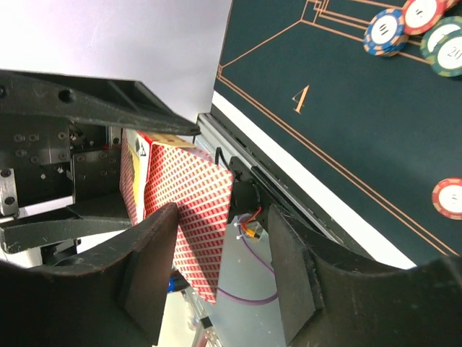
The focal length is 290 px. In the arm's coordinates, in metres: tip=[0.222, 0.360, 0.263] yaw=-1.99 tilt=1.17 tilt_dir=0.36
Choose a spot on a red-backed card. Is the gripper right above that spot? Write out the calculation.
Red-backed card: pixel (161, 173)
Spot straight below the gripper: (223, 208)
Error right in the picture: about -0.031 m
Error up in the picture: about 0.016 m
Picture right, in the arm's axes = (cos(yaw), sin(yaw)) = (cos(-1.99), sin(-1.99)) = (-0.407, -0.913)
Picture up, in the arm's axes = (-sin(yaw), cos(yaw)) = (0.913, -0.407)
Move = error right * picture right + error up * picture up = -0.031 * (-0.407, -0.913) + 0.016 * (0.913, -0.407) = (0.027, 0.022) m
New position = tip + move = (0.222, 0.360) + (0.027, 0.022) = (0.249, 0.382) m
Length of the move = sqrt(0.027^2 + 0.022^2) = 0.035 m
Lined up (within 0.02 m)? 0.035 >= 0.02, so no
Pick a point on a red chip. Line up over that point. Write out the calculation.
Red chip: pixel (446, 195)
Spot straight below the gripper: (223, 208)
Error right in the picture: about 0.003 m
Error up in the picture: about -0.023 m (as if seen from straight overhead; perspective puts the point's pixel above the landing spot)
Picture right, in the arm's axes = (cos(yaw), sin(yaw)) = (cos(-1.99), sin(-1.99)) = (-0.407, -0.913)
Picture up, in the arm's axes = (-sin(yaw), cos(yaw)) = (0.913, -0.407)
Move = error right * picture right + error up * picture up = 0.003 * (-0.407, -0.913) + (-0.023) * (0.913, -0.407) = (-0.022, 0.007) m
New position = tip + move = (0.222, 0.360) + (-0.022, 0.007) = (0.200, 0.367) m
Length of the move = sqrt((-0.022)^2 + 0.007^2) = 0.023 m
Lined up before moving (within 0.02 m)? 0.023 >= 0.02, so no
